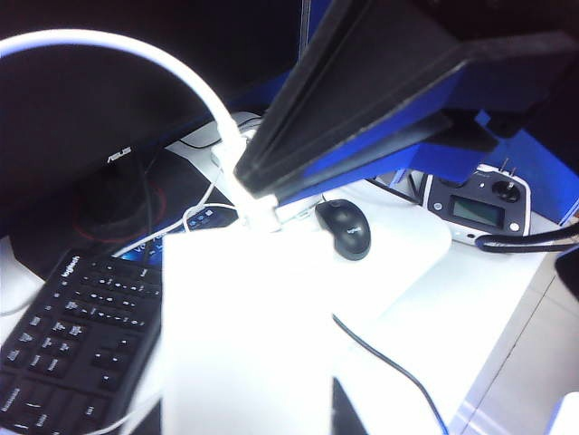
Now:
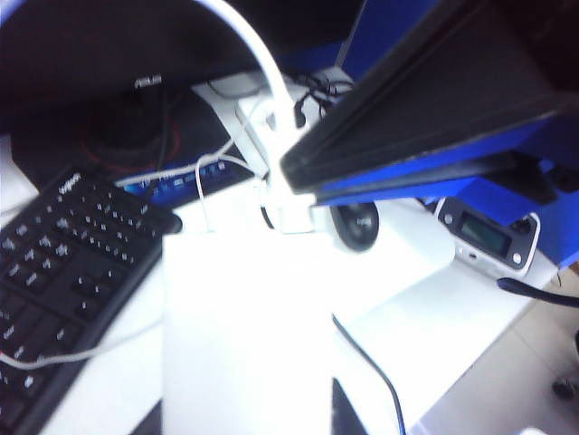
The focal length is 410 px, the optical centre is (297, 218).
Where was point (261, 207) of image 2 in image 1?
hidden
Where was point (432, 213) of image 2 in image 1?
[421, 205]
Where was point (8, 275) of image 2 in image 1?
[30, 365]
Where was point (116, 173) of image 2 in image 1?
[111, 246]
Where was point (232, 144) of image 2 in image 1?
[214, 188]
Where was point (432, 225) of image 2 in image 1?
[423, 216]
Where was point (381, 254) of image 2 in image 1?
[380, 256]
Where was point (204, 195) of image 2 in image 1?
hidden
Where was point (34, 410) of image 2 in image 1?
out of view
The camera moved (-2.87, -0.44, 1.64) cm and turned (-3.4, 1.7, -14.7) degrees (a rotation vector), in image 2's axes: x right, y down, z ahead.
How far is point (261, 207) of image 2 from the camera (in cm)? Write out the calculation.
Match in image 1: hidden, so can't triangulate
Estimated depth ≈ 52.9 cm
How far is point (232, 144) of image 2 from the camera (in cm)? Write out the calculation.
Match in image 1: (214, 188)
Lens distortion: small
With the camera's turn undone = (214, 188) rotated by (3.4, -1.7, 14.7) degrees = (214, 141)
Disparity in x = 214 - 232 = -18 px
Pixels from centre = 214 - 297 = -83 px
Depth = (focal length * move right - pixels from centre * move ahead) / disparity = (410 * (-2.87) - (-83) * 1.64) / (-18) = (-1176.7 - (-136.12)) / (-18) = -1040.58 / (-18) = 57.8 cm
